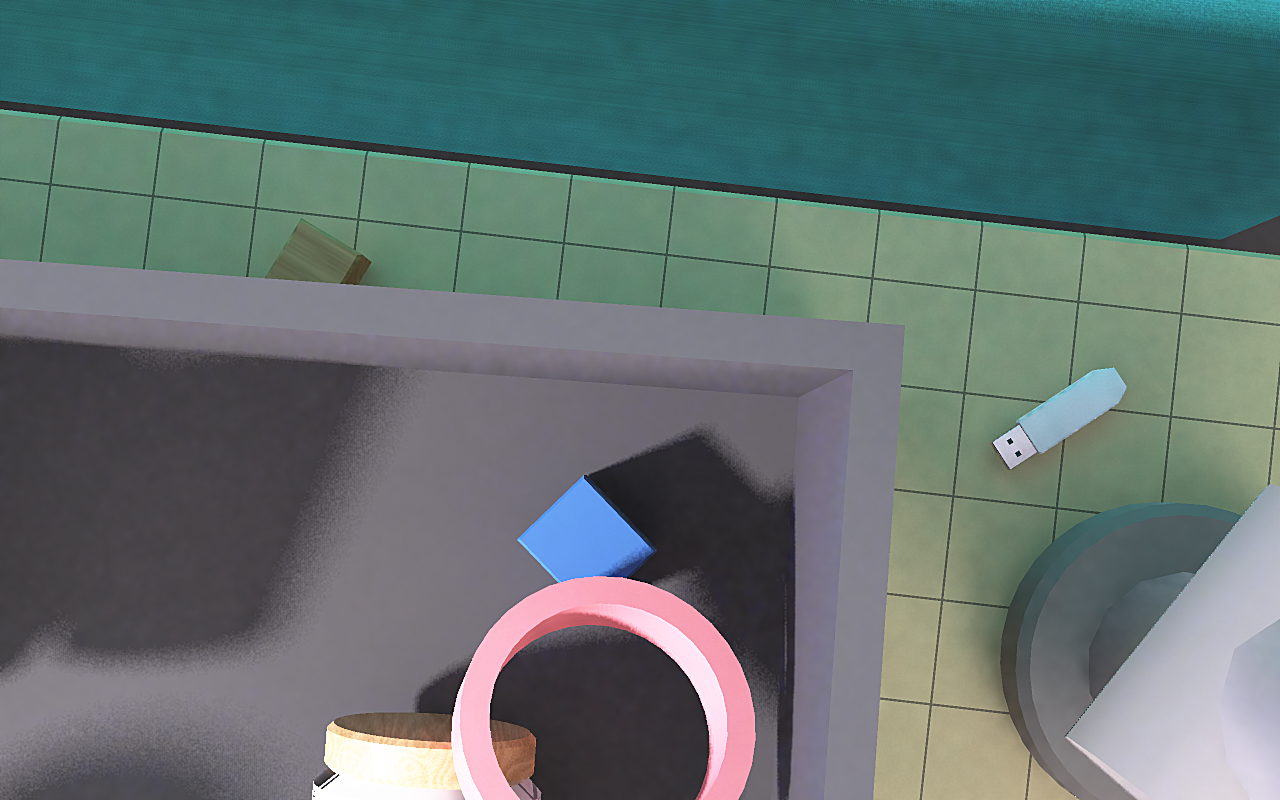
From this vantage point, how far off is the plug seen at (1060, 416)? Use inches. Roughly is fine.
26
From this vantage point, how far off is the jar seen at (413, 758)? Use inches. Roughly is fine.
23
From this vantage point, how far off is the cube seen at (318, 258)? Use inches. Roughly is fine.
25
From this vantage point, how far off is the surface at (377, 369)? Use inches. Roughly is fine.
26
